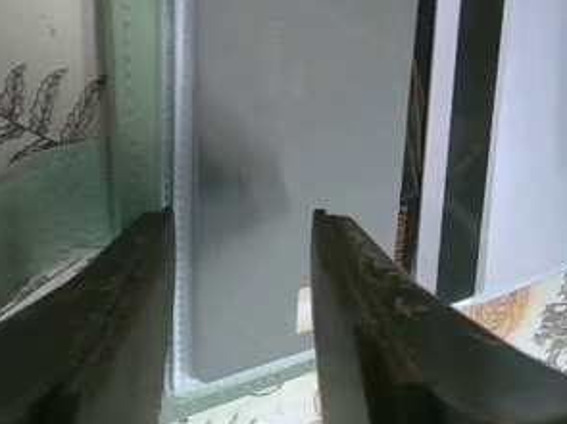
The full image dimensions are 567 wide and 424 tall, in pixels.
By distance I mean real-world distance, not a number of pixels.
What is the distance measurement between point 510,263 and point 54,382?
156mm

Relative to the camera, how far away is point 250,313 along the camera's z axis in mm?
170

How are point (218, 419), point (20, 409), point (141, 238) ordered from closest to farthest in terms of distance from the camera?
point (20, 409), point (141, 238), point (218, 419)

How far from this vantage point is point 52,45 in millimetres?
132

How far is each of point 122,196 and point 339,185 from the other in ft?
0.153

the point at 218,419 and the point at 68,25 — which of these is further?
the point at 218,419

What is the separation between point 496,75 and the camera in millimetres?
183

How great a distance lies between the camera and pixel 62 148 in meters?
0.139

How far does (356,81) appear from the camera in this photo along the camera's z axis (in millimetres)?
163

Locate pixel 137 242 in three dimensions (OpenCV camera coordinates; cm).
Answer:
(-2.2, 0.4, 12.5)

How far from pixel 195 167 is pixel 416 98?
0.168 ft

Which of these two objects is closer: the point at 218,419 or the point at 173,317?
the point at 173,317

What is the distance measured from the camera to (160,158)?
14.8cm

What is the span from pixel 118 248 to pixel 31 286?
3.3cm

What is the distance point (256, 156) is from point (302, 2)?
3.0cm

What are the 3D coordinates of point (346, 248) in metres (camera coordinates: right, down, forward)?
(0.010, 0.005, 0.128)

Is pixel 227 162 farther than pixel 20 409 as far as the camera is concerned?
Yes

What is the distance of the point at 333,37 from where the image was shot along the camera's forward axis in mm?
157

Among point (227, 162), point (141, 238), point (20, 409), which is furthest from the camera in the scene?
point (227, 162)

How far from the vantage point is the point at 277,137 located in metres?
0.158

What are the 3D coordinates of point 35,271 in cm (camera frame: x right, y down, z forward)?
(-4.3, 1.0, 14.4)

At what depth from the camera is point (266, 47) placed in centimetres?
15.1
